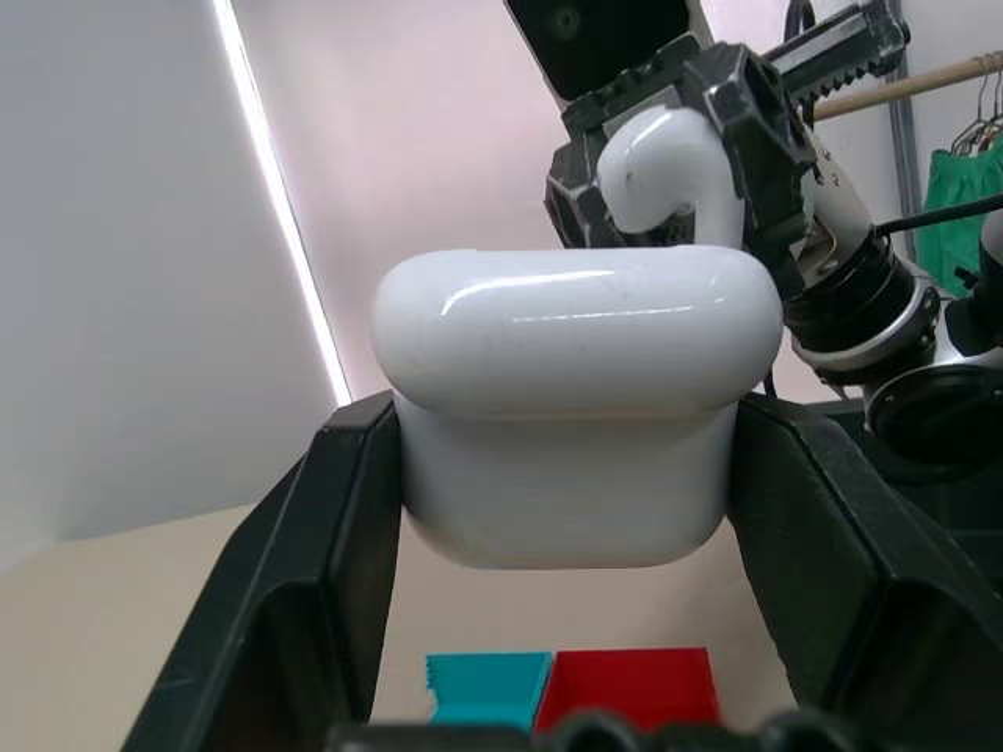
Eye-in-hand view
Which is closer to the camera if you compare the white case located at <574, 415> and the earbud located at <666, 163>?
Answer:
In this photo, of the white case located at <574, 415> and the earbud located at <666, 163>, the one closer to the camera is the white case.
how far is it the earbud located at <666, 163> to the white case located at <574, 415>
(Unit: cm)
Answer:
The real-world distance between the earbud located at <666, 163> and the white case located at <574, 415> is approximately 6.6 centimeters.
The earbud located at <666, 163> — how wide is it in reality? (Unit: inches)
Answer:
The real width of the earbud located at <666, 163> is roughly 1.1 inches.
